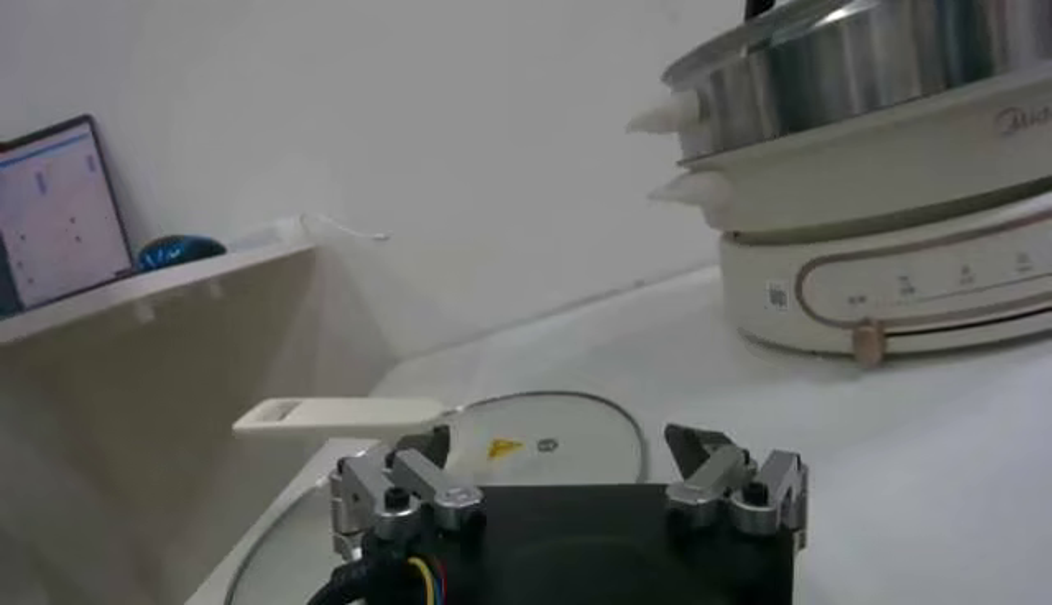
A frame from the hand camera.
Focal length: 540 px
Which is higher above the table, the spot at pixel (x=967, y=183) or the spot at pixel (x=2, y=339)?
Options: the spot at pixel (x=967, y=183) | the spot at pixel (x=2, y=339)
the spot at pixel (x=2, y=339)
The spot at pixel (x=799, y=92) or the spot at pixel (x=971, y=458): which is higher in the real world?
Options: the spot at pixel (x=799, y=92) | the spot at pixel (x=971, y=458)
the spot at pixel (x=799, y=92)
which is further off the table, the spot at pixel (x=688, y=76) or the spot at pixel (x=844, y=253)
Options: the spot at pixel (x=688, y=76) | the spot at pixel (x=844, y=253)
the spot at pixel (x=688, y=76)
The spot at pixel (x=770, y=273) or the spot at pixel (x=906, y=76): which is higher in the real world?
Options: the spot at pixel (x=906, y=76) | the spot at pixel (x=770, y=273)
the spot at pixel (x=906, y=76)
